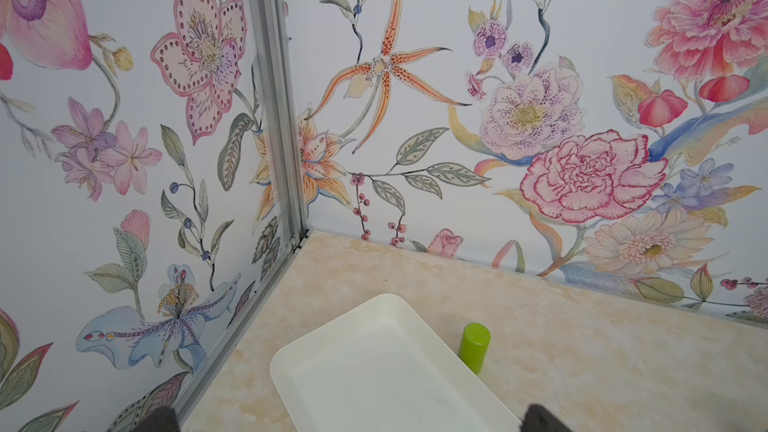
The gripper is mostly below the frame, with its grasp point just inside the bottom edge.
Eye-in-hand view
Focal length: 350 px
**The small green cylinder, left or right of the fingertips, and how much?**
Right 14.0 cm.

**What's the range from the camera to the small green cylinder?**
39.2 cm.

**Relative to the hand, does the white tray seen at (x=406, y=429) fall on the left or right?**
Right.

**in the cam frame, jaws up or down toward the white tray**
Down.

